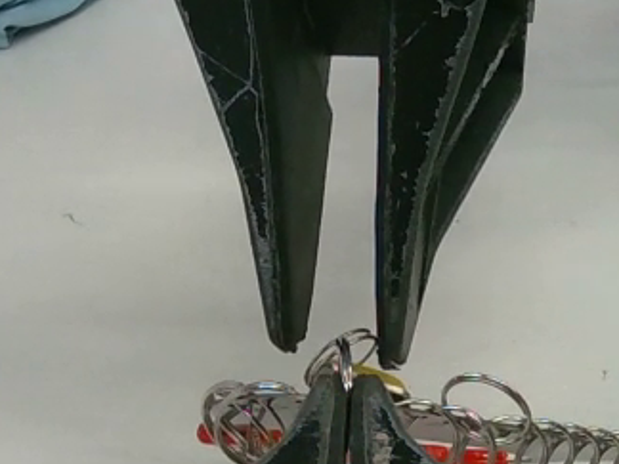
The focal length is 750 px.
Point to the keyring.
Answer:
[342, 352]

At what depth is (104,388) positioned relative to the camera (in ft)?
1.039

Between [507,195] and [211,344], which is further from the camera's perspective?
[507,195]

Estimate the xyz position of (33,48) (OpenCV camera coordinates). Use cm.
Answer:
(-19.2, -12.7, 54.6)

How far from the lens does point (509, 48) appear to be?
172mm

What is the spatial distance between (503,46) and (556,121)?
26.0 cm

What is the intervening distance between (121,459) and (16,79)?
320mm

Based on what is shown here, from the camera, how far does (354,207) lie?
374 mm

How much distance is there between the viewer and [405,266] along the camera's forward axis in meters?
0.147

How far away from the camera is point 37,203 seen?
0.416 m

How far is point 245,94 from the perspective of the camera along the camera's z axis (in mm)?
142

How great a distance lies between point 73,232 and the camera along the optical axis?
0.395 meters

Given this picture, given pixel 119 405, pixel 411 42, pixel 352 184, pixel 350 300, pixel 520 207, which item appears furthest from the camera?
pixel 352 184

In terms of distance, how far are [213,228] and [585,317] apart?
184 millimetres

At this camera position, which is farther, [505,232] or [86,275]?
[86,275]

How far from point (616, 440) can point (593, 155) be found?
22.0cm

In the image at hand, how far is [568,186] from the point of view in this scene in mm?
363

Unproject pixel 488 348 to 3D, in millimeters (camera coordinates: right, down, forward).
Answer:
(73, 48, 300)
